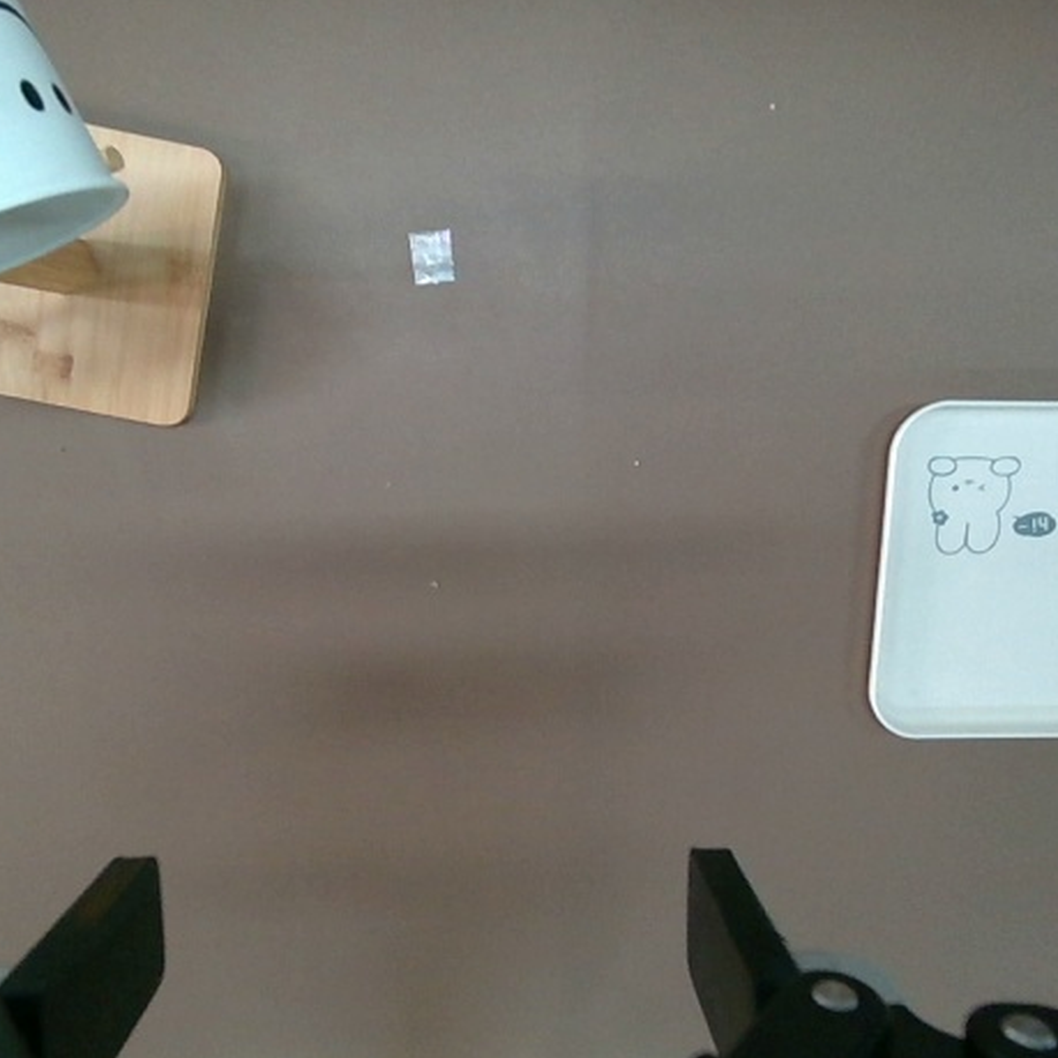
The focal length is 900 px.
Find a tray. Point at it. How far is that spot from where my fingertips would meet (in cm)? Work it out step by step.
Where the fingertips would meet: pixel (431, 872), depth ~ 16.4 cm
Tray: pixel (1045, 607), depth ~ 57.4 cm
Forward = object depth - fingertip depth = 57.4 - 16.4 = 41.0 cm
Right of the fingertips ~ 37.2 cm
Down from the fingertips ~ -1.6 cm
Straight-line distance = sqrt(forward**2 + right**2 + down**2) = sqrt(41.0**2 + 37.2**2 + (-1.6)**2) = 55.4 cm
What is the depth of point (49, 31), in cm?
49.6
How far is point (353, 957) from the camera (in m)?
0.606
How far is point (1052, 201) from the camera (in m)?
0.529
